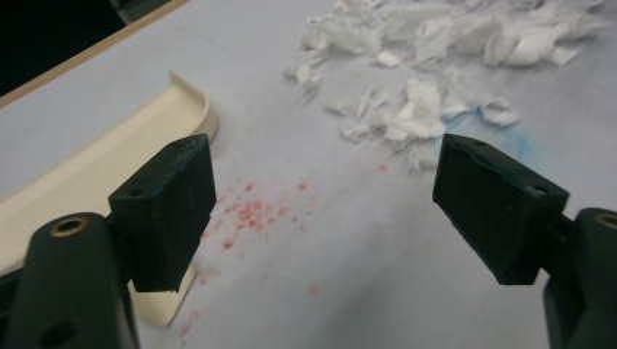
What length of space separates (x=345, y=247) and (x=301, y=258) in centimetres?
2.2

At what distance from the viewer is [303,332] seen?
132 millimetres

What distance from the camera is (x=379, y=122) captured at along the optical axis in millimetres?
190

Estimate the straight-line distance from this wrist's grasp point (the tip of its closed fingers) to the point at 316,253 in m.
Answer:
0.06

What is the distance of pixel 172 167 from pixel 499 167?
0.09m

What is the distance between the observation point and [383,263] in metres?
0.14

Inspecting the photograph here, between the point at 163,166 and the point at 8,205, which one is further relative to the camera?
the point at 8,205

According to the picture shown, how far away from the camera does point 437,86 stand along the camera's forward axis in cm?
19.5

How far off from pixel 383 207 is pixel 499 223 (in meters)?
0.08

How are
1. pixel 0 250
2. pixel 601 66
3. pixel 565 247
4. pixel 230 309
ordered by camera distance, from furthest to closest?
pixel 0 250 > pixel 601 66 > pixel 230 309 > pixel 565 247

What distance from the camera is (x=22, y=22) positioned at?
4.327ft

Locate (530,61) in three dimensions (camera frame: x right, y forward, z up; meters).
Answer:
(0.134, 0.190, 0.069)

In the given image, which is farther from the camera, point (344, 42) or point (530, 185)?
point (344, 42)

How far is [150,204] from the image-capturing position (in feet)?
0.23

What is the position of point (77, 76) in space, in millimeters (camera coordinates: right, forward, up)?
(-251, 340, 107)

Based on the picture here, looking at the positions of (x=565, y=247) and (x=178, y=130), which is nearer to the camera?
(x=565, y=247)

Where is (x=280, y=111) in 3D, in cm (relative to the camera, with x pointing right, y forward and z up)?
(-2.0, 22.4, 4.5)

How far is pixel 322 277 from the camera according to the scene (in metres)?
0.14

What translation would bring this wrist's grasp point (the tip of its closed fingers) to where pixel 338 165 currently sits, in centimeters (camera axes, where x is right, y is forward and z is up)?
(1.2, 7.4, 0.1)

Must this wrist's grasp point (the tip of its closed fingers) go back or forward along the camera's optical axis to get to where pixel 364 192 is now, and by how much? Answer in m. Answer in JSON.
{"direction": "forward", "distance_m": 0.059}

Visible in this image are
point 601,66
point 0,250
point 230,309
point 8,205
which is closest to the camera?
point 230,309

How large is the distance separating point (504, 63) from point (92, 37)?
175.1 centimetres

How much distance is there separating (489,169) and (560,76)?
0.15m

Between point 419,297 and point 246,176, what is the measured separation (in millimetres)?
116

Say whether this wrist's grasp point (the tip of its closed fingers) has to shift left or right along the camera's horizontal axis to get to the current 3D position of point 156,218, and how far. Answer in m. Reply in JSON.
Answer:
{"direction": "left", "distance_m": 0.039}

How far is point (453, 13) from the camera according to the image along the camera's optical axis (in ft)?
0.81

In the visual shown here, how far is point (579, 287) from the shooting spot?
6.1cm
